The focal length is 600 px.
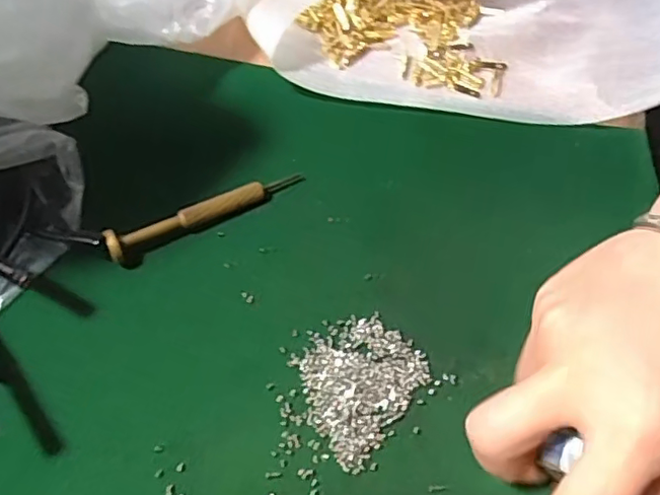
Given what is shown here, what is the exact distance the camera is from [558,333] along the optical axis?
193 mm

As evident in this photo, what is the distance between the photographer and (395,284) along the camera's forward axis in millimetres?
266

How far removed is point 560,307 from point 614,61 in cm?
18.8

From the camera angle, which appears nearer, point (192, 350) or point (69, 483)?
point (69, 483)

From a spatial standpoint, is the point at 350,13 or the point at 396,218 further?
the point at 350,13

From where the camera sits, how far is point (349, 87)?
32.3cm

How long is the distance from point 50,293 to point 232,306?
8.0 centimetres

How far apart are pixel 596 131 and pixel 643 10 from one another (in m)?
0.08

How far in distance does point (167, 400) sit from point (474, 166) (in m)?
0.18

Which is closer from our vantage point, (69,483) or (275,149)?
(69,483)

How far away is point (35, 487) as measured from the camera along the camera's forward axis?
0.22m

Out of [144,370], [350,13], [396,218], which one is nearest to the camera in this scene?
[144,370]

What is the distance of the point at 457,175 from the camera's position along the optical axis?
30.2cm

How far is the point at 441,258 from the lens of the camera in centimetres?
27.6

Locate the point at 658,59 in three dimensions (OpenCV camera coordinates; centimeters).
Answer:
(17.1, -9.8, 31.0)

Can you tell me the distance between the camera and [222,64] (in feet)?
1.08

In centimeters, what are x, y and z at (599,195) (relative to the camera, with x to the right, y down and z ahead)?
(13.3, -2.6, 29.4)

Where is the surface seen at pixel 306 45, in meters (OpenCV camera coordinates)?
(-0.013, -0.114, 0.337)

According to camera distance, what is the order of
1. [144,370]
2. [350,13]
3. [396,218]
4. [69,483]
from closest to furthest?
[69,483] < [144,370] < [396,218] < [350,13]

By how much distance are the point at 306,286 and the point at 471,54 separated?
17.4cm

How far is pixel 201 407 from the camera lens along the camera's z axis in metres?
0.24

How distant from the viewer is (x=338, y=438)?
22.8cm

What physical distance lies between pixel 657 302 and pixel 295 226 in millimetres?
155
